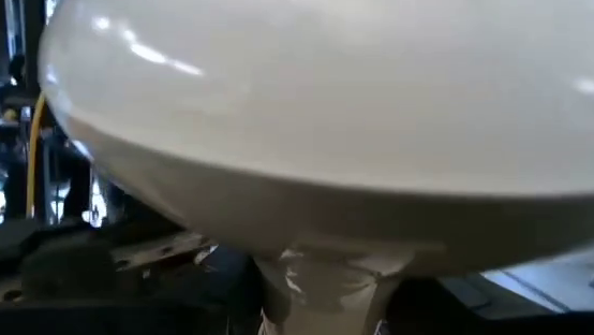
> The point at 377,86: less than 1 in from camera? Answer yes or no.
No.
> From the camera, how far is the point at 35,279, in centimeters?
I'd say 12.8 cm.
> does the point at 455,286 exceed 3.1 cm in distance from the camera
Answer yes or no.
Yes.
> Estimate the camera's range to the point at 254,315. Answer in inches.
Maybe 2.9 in.
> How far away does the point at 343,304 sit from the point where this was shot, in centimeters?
I'd say 6.9 cm.
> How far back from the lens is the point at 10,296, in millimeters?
126 mm or so.
